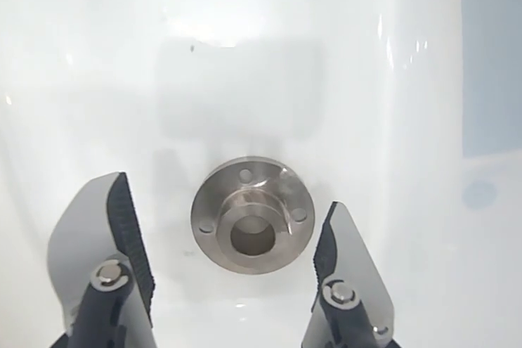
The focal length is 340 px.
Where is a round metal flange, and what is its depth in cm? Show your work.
Position in the image: (253, 211)
Edge pixels: (190, 215), (314, 215)
Apparent size = 314 − 190 = 124 px
Real size ≈ 5.4 cm
Distance from the camera = focal length × real size ÷ apparent size = 340 × 5.4 ÷ 124 = 14.8 cm
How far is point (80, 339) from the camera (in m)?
0.075
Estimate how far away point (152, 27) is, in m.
0.134
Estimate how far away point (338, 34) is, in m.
0.131
